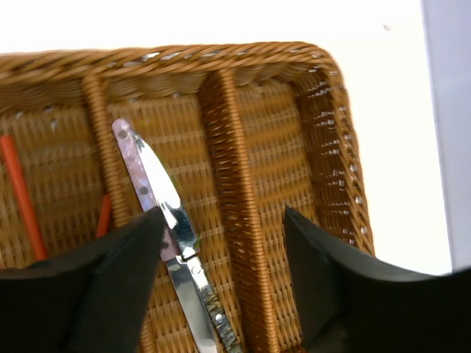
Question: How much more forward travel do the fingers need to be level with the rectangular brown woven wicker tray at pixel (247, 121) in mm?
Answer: It's 127 mm.

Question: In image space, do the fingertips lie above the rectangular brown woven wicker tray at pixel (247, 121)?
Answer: No.

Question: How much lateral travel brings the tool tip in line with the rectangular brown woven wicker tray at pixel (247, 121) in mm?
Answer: For the rectangular brown woven wicker tray at pixel (247, 121): 16 mm to the right.

